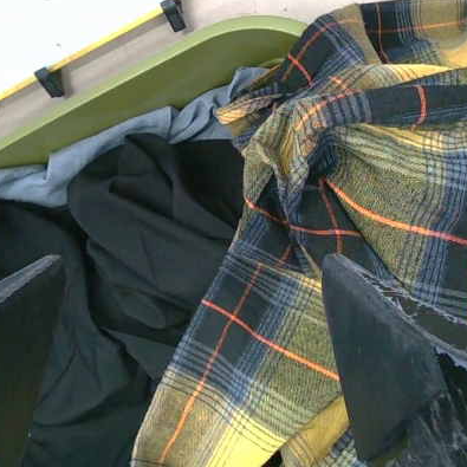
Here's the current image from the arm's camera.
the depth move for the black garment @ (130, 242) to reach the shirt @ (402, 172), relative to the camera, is closer
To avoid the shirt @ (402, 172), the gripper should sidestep left.
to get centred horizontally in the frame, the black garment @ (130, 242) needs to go right.
